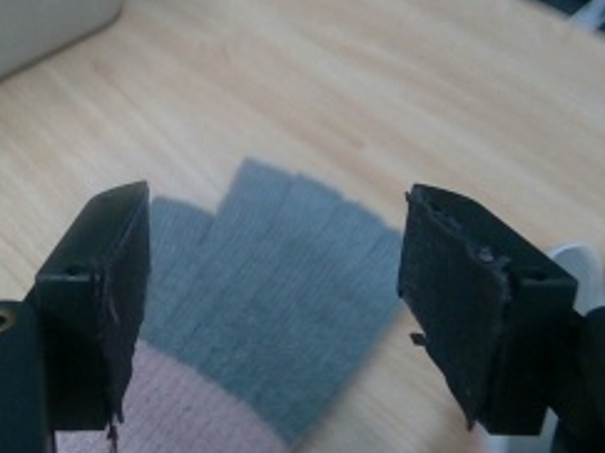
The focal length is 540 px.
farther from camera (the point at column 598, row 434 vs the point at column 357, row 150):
the point at column 357, row 150
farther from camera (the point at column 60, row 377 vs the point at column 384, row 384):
the point at column 384, row 384
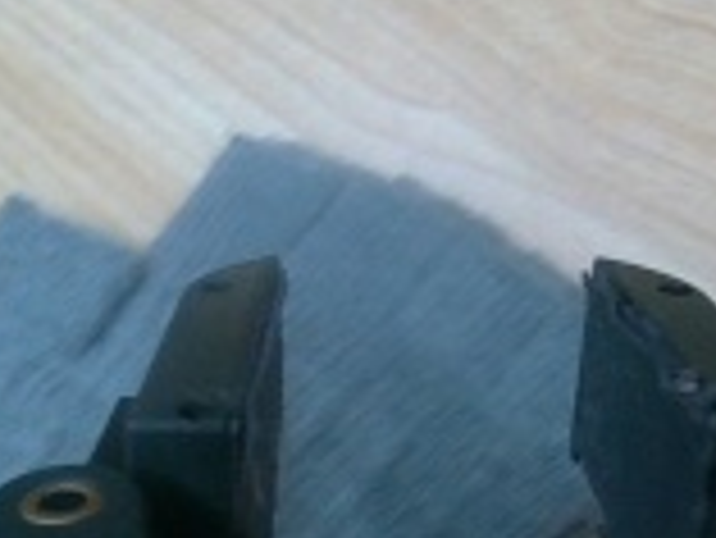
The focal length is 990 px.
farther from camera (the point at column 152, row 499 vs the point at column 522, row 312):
the point at column 522, row 312
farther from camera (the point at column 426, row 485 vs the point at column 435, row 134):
the point at column 435, row 134
